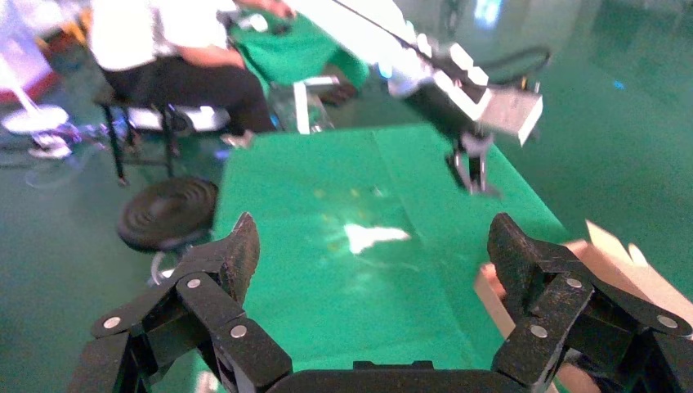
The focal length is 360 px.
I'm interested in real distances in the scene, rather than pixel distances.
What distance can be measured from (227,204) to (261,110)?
1.081 meters

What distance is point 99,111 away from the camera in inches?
92.29

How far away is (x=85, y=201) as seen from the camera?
5.874ft

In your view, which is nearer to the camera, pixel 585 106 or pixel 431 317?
pixel 431 317

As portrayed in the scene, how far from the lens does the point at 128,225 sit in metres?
1.039

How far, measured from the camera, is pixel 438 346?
0.457 meters

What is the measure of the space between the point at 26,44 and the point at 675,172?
402.8cm

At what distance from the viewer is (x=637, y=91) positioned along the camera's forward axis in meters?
2.447

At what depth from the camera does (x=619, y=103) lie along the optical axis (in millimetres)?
2325

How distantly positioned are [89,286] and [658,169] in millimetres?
2740

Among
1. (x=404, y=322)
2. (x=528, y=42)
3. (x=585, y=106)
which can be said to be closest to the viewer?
(x=404, y=322)

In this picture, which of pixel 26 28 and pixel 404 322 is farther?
pixel 26 28

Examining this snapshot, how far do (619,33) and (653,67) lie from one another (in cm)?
70.6

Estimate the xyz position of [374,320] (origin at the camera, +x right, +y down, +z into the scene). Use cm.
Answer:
(3.5, 16.4, 48.7)

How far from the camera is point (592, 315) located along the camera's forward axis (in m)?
0.092

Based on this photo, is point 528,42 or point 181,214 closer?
point 181,214

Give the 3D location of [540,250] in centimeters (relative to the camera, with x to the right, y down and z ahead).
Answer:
(6.3, 1.6, 11.6)

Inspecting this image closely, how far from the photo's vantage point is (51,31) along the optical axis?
2.961 metres

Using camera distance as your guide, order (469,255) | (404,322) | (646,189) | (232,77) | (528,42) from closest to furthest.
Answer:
(404,322)
(469,255)
(232,77)
(646,189)
(528,42)

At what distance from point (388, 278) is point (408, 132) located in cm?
43.1

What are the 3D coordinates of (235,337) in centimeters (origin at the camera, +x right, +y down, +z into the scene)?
(-2.5, 3.0, 7.9)

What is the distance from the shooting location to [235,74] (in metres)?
1.474

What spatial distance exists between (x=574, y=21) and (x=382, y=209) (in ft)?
13.004
